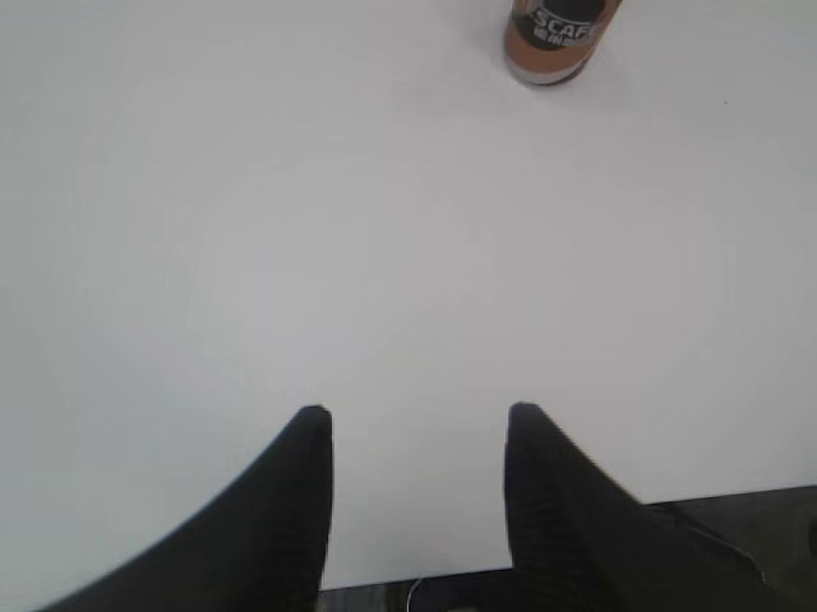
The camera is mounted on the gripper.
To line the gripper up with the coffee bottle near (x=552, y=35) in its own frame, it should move 7.7 cm to the right and 7.6 cm up.
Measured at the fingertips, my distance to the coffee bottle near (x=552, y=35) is 30.6 cm.
